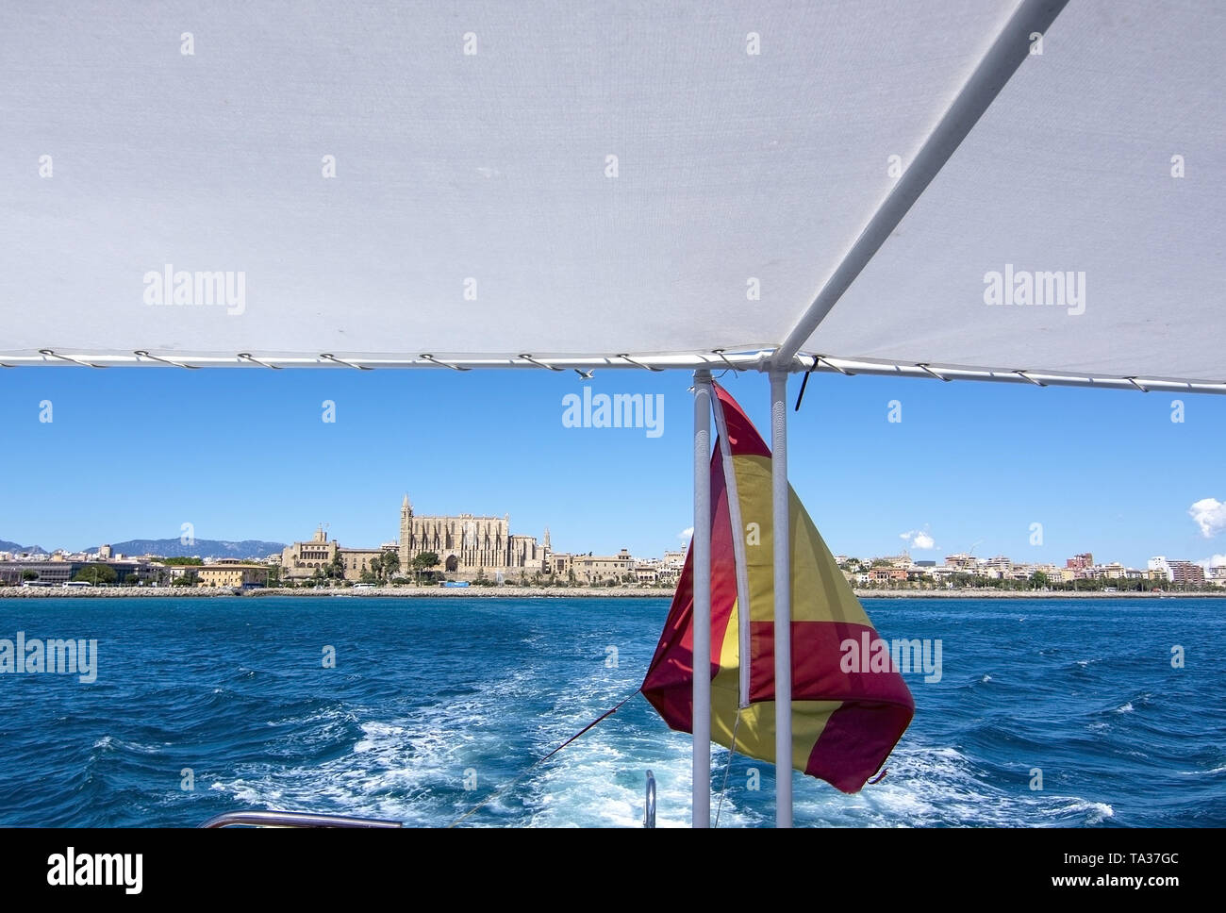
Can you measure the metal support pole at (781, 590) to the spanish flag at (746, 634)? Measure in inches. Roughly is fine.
7 inches
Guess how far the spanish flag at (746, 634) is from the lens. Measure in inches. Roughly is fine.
85 inches
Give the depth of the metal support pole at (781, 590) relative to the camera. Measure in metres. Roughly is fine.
2.06 metres
